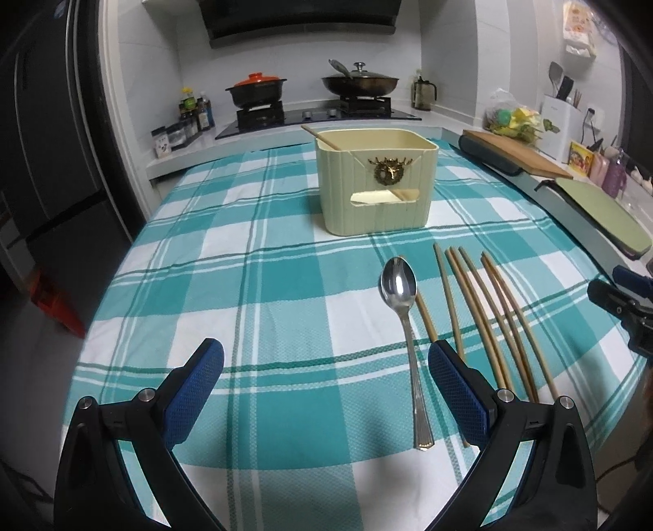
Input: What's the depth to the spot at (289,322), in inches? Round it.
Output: 10 in
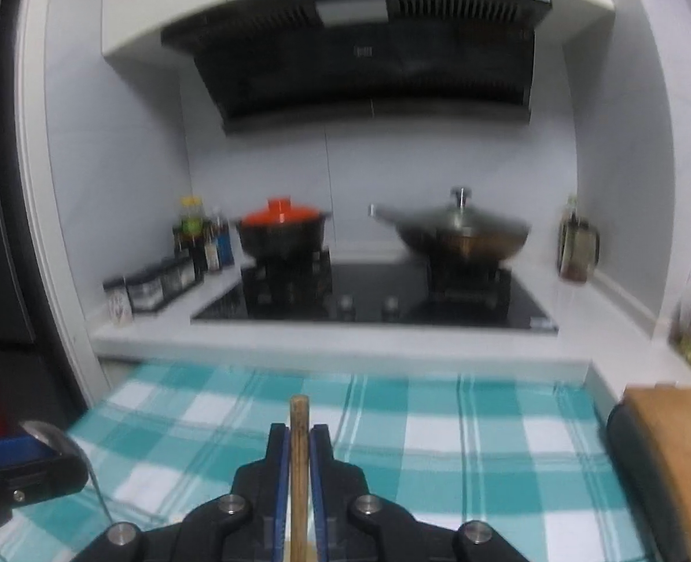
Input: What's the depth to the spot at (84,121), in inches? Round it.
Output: 25 in
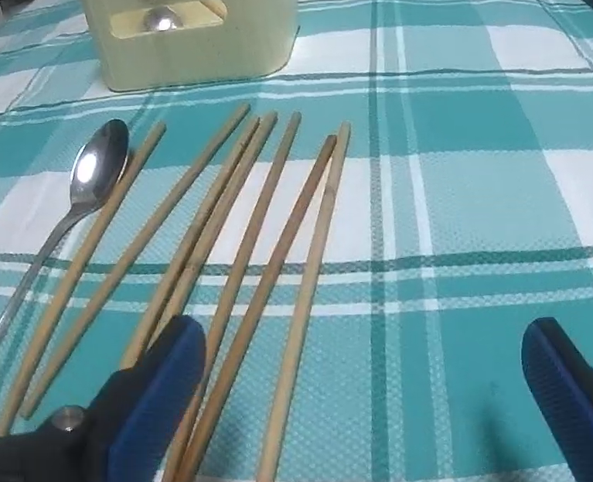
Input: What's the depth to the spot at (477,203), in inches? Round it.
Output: 9 in
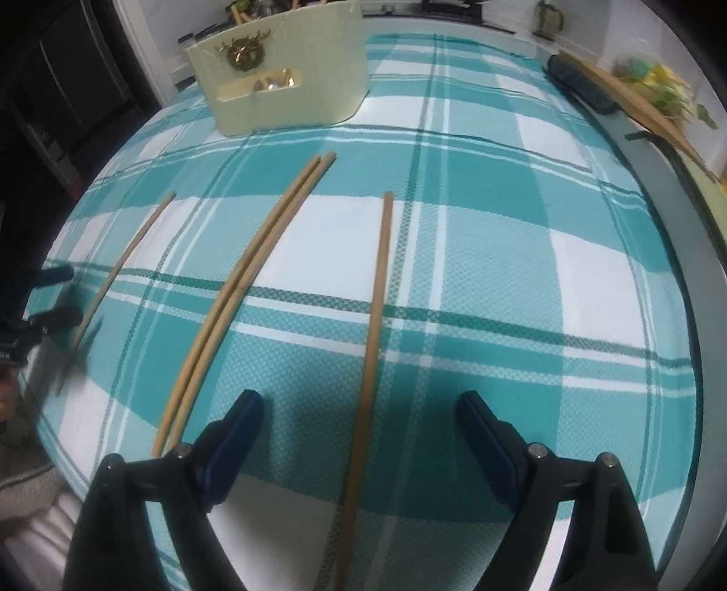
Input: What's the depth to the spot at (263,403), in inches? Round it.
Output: 5 in
